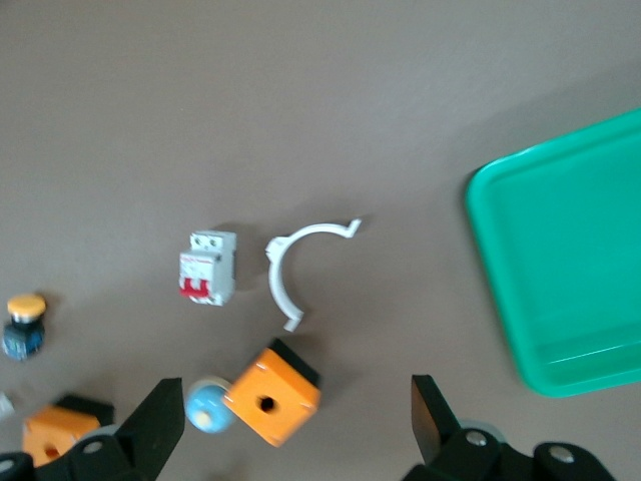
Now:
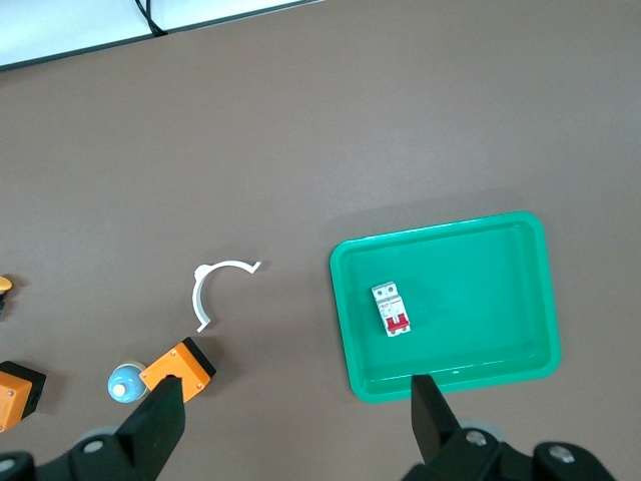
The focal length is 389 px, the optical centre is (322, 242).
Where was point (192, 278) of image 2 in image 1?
[265, 258]
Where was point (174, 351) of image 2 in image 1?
[263, 364]
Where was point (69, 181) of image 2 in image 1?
[76, 156]
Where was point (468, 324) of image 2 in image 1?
out of view
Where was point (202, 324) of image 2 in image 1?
[291, 318]
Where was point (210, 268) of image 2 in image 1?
[288, 240]
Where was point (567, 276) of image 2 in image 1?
out of view
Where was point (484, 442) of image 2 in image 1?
on the gripper
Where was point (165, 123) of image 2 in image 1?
[181, 40]
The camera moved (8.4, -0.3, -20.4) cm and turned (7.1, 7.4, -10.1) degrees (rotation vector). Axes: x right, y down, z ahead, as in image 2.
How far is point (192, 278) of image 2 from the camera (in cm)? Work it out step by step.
Same point in image 1: (265, 258)
Lens distortion: small
With the camera's turn undone = (265, 258) rotated by (-7.1, -7.4, 10.1) degrees = (205, 292)
Disparity in y = 292 − 278 = 14 px
Pixels from centre = 292 − 242 = 50 px
Depth = (focal length × move down − pixels from centre × move ahead) ÷ disparity = (389 × (-0.3) − 50 × (-20.4)) ÷ 14 = (-116.7 − (-1020)) ÷ 14 = 903.3 ÷ 14 = 64.5 cm
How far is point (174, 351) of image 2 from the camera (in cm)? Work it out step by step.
Same point in image 1: (263, 364)
Lens distortion: small
With the camera's turn undone = (263, 364) rotated by (-7.1, -7.4, 10.1) degrees = (179, 406)
Disparity in y = 406 − 351 = 55 px
Pixels from centre = 406 − 242 = 164 px
Depth = (focal length × move down − pixels from centre × move ahead) ÷ disparity = (389 × (-0.3) − 164 × (-20.4)) ÷ 55 = (-116.7 − (-3345.6)) ÷ 55 = 3228.9 ÷ 55 = 58.7 cm
